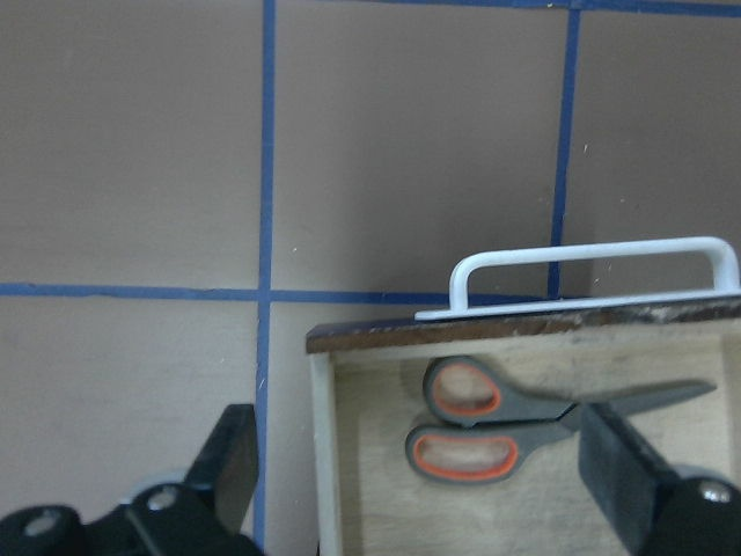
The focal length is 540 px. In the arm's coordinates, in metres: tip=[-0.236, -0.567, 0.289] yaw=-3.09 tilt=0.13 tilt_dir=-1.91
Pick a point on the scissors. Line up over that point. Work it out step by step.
Scissors: pixel (503, 422)
Spot straight below the gripper: (397, 333)
Gap right in the picture ≈ 0.068 m
Gap up in the picture ≈ -0.069 m
Picture right, in the arm's axes = (cos(yaw), sin(yaw)) = (cos(-3.09), sin(-3.09)) = (-0.999, -0.052)
Picture up, in the arm's axes = (-sin(yaw), cos(yaw)) = (0.052, -0.999)
Move = gap right × picture right + gap up × picture up = 0.068 × (-0.999, -0.052) + (-0.069) × (0.052, -0.999) = (-0.072, 0.065) m
Goal = tip + move = (-0.236, -0.567) + (-0.072, 0.065) = (-0.308, -0.502) m
Length of the move = √((-0.072)² + 0.065²) = 0.097 m
Lined up to begin with (within 0.02 m)? 0.097 ≥ 0.02, so no
